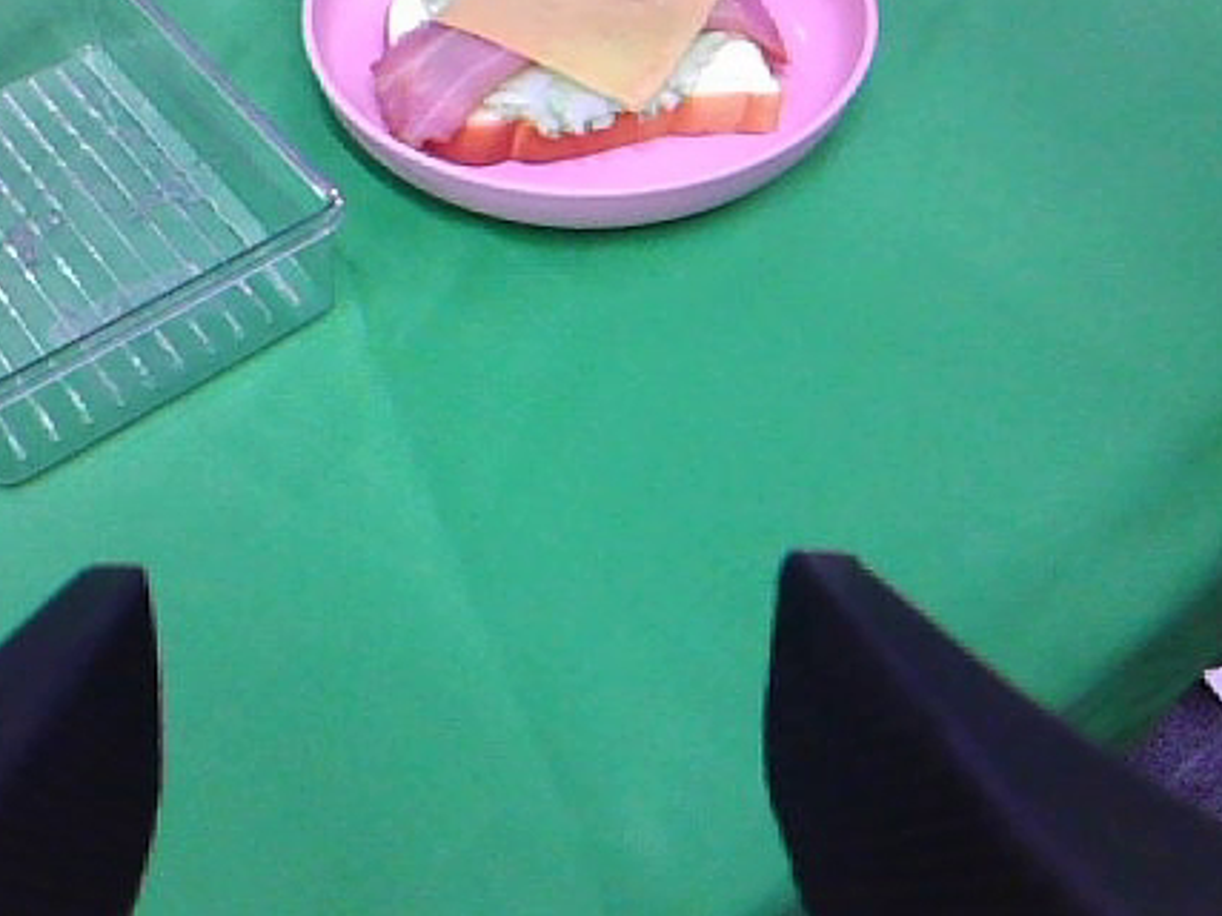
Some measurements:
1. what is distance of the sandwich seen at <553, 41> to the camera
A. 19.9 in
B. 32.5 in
A. 19.9 in
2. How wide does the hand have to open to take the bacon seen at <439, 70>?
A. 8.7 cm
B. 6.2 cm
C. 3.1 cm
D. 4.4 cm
D. 4.4 cm
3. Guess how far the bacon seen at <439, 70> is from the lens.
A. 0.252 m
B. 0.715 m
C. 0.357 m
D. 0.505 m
D. 0.505 m
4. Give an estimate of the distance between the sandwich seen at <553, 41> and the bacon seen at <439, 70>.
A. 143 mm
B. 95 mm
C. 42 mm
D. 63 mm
C. 42 mm
